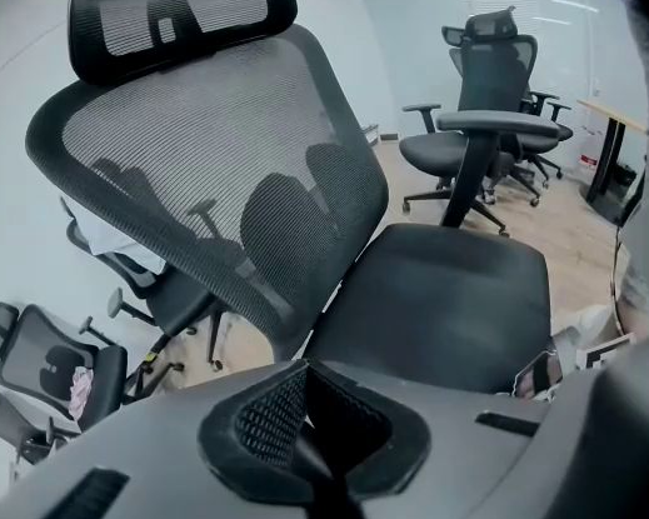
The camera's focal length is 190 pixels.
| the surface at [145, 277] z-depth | 739 mm |
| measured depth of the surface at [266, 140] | 240 mm |
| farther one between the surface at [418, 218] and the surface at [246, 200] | The surface at [418, 218] |
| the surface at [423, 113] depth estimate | 909 mm |
